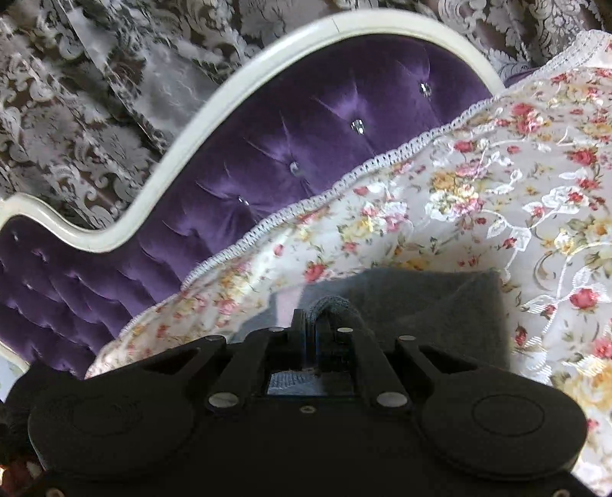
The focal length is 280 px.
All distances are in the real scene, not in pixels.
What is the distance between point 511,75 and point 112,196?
72.1 centimetres

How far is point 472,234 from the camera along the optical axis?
0.16 meters

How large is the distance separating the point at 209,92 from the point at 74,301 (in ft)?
1.75

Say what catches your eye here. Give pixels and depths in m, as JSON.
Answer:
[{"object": "grey garment", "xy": [428, 306], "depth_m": 0.122}, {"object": "headboard", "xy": [306, 126], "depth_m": 0.313}]

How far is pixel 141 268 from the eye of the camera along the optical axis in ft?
1.50

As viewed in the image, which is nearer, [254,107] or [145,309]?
[254,107]

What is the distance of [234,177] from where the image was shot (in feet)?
1.15

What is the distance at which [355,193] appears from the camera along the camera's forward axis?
26.1cm

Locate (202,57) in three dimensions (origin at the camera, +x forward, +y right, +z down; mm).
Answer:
(275, -131, -240)

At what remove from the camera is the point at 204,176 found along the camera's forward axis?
0.36m

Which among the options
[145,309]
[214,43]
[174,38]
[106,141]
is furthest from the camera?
[145,309]

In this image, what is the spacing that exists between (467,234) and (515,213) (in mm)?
36

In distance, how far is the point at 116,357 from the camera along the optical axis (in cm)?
38.6

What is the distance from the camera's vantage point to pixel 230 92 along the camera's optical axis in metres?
0.32

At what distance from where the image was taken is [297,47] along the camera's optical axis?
284mm

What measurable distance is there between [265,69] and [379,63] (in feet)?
0.46

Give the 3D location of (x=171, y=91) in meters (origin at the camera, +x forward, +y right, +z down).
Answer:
(0.327, -0.197, -0.228)
